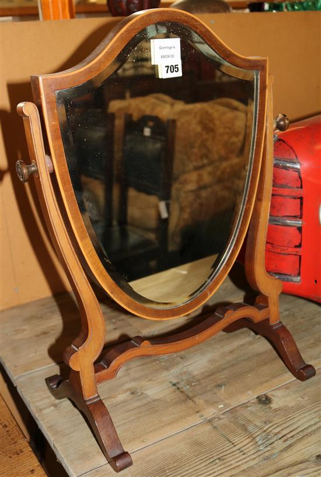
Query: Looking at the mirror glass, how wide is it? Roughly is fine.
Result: About 11 inches.
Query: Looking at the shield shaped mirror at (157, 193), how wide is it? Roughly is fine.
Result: About 14 inches.
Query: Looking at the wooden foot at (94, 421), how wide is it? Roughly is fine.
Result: About 1 inch.
